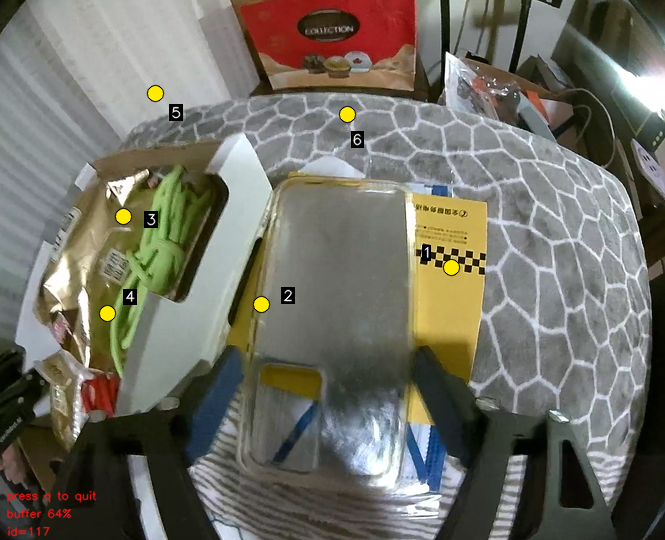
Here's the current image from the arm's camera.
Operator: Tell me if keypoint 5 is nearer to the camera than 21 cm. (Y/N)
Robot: N
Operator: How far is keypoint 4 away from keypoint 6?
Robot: roughly 21.9 cm
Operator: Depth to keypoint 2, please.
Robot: roughly 13.2 cm
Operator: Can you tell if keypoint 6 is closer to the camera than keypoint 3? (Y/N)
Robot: N
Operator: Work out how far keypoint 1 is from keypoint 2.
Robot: roughly 9.8 cm
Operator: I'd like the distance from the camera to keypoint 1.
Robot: roughly 13.0 cm
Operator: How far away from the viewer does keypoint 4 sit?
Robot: roughly 11.8 cm
